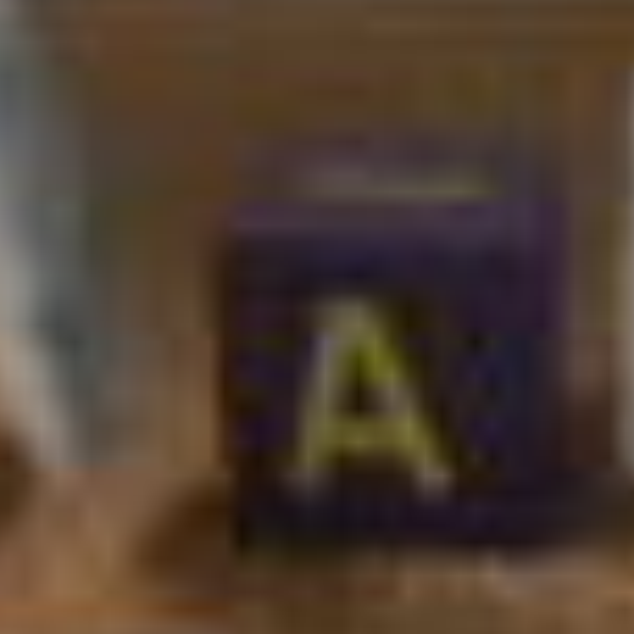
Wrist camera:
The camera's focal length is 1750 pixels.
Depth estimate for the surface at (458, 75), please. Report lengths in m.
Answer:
0.334
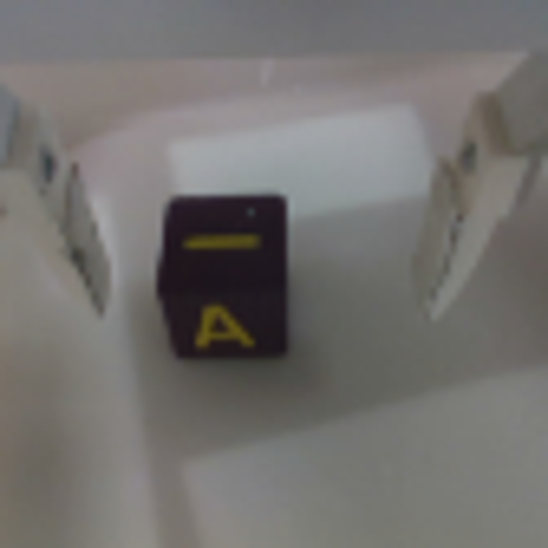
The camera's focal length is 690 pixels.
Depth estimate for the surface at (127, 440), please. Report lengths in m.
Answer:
0.192
